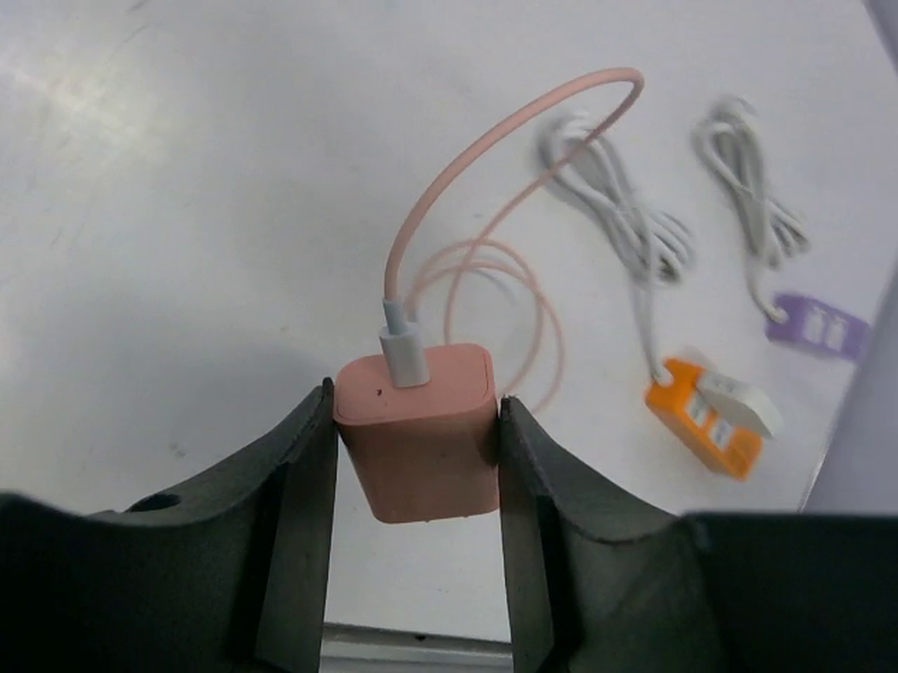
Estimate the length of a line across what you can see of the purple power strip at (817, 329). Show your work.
Real span ~ 5.0 cm
Endpoints: (811, 351), (825, 304)
Span in the image = sqrt((825 - 811)**2 + (351 - 304)**2) = 49 px
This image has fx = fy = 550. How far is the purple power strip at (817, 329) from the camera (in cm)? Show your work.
Distance = focal length * real span / span in the image = 550 * 5.0 / 49 = 56.1 cm
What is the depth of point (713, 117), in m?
0.450
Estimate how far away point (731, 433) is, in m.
0.508
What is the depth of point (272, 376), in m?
0.306
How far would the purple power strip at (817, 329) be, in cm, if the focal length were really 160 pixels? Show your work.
Distance = focal length * real span / span in the image = 160 * 5.0 / 49 = 16.3 cm
